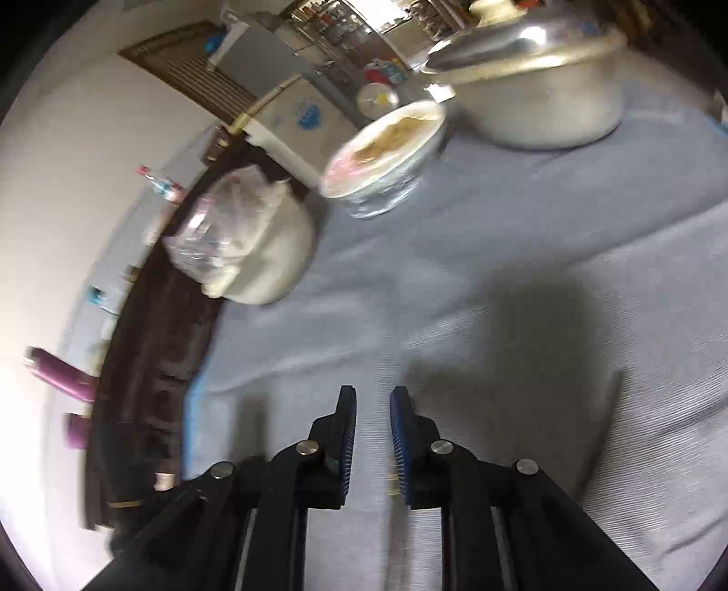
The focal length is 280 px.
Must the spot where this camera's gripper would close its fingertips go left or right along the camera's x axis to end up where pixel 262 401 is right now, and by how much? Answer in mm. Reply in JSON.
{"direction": "left", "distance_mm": 111}

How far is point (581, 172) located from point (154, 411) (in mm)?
638

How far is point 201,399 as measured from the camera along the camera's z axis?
0.385 meters

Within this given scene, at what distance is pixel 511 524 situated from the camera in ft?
0.164

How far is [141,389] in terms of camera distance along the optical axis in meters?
0.351

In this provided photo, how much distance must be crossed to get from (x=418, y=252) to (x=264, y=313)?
0.223m

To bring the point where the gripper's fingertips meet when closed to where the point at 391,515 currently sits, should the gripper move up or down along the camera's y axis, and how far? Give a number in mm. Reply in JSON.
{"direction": "down", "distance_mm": 77}

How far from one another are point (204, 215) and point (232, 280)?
0.272 ft

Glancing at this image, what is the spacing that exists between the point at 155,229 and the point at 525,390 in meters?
0.936

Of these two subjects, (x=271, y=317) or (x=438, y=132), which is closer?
(x=438, y=132)

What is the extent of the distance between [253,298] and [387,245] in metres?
0.191

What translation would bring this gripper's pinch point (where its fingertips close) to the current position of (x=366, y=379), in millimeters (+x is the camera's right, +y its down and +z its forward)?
(-3, 5, 63)

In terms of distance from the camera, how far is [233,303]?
0.450 metres

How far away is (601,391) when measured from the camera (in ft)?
0.309

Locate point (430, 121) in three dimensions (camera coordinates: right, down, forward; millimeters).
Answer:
(68, -221, 247)

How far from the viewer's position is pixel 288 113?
1340 millimetres

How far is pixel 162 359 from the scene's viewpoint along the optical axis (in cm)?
39.8

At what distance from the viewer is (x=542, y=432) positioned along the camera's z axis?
0.107 metres

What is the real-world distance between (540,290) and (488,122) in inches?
6.39

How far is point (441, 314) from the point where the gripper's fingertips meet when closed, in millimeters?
76

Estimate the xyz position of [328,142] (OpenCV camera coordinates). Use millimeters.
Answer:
(-276, -1214, 1608)

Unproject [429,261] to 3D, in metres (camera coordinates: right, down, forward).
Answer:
(0.045, -0.044, 0.201)

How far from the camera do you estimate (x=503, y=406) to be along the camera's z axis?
0.411 ft

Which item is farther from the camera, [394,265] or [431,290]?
[394,265]

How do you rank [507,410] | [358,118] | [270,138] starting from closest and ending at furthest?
[507,410] < [270,138] < [358,118]

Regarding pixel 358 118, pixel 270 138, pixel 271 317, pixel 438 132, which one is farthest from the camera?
pixel 358 118

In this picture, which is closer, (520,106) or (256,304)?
(520,106)
